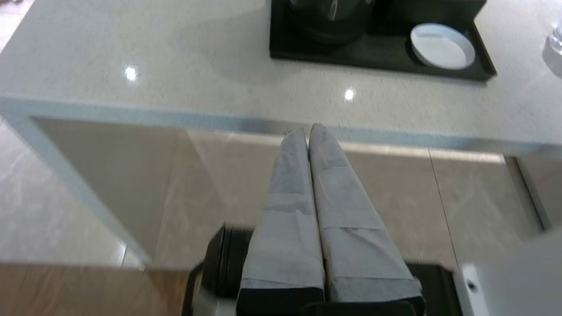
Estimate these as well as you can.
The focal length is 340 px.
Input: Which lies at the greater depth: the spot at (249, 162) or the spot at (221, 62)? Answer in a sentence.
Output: In this photo, of the spot at (249, 162) and the spot at (221, 62), the more distant one is the spot at (249, 162).
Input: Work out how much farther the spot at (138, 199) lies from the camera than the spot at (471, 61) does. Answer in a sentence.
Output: Behind the spot at (471, 61), at a greater camera distance, sits the spot at (138, 199), by 41.0 cm.
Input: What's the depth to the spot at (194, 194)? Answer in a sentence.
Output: The range from the camera to the spot at (194, 194) is 133.2 cm.
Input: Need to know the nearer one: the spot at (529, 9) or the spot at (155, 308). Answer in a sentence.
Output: Between the spot at (155, 308) and the spot at (529, 9), the nearer to the camera turns out to be the spot at (529, 9).
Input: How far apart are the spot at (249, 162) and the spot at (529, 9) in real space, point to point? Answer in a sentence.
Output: The Euclidean distance from the spot at (249, 162) to the spot at (529, 9) measures 102.7 cm.
